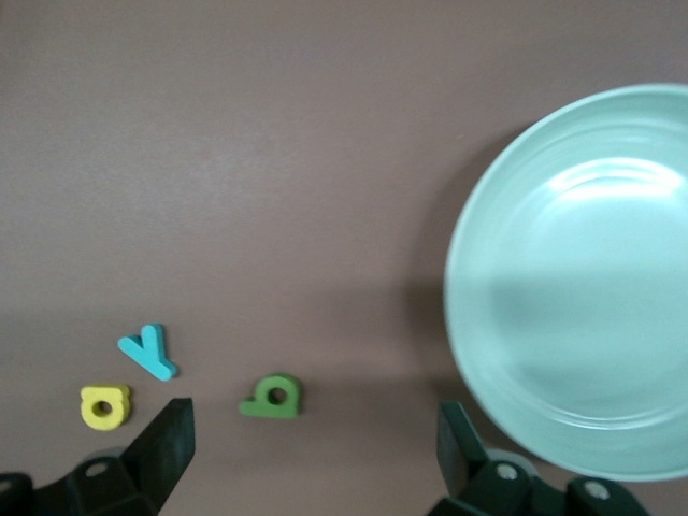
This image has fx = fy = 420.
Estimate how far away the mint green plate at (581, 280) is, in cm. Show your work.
Physical size ≈ 18.5 cm
Edge pixels: (565, 106), (565, 468)
Size in the image = 468 - 106 = 362 px
Depth = focal length × physical size / size in the image = 420 × 18.5 / 362 = 21.5 cm
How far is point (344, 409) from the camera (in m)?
0.240
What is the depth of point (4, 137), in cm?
23.4
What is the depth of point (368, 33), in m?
0.227
